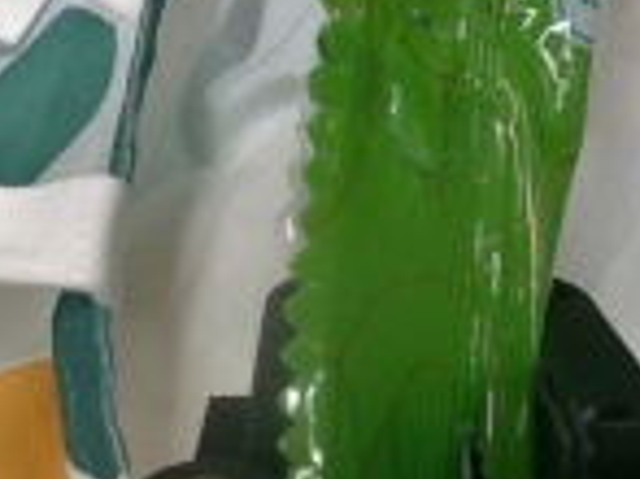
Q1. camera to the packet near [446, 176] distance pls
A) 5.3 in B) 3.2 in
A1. B

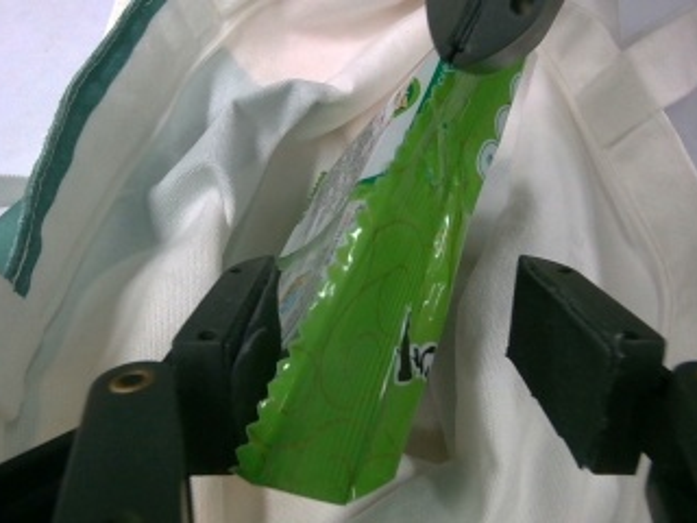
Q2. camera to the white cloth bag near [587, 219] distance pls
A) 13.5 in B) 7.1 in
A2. B

